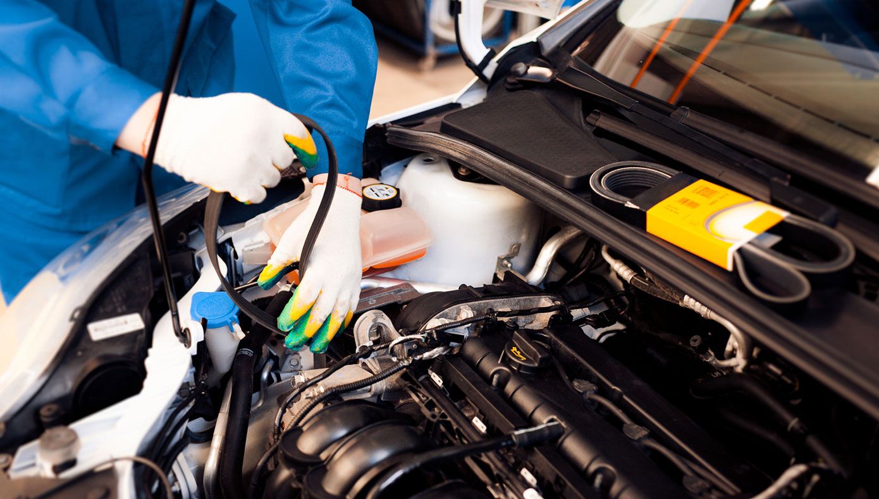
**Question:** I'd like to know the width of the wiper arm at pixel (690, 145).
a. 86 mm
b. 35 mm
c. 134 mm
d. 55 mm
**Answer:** b

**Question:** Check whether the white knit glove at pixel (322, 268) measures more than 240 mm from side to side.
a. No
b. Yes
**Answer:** a

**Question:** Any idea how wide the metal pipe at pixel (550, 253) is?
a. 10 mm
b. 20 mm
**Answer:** b

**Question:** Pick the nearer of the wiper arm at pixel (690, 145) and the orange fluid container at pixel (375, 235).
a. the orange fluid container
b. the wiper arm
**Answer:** b

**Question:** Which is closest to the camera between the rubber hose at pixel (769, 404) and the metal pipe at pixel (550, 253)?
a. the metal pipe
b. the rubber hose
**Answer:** b

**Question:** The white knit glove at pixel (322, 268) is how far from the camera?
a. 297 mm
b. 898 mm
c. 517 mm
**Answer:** b

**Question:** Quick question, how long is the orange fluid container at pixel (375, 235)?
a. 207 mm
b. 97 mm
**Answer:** a

